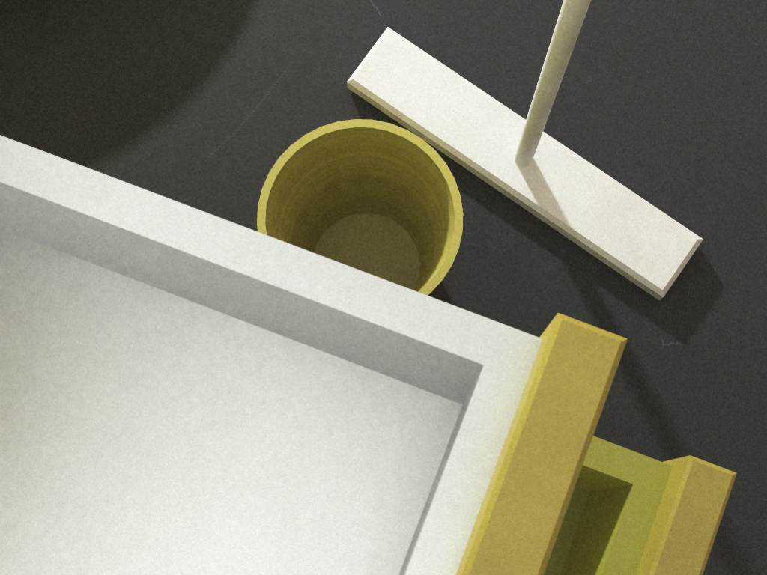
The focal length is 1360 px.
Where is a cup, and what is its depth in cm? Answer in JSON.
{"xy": [366, 202], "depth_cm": 56.0}
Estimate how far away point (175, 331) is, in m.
0.32
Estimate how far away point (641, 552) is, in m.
0.35
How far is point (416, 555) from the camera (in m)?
0.23
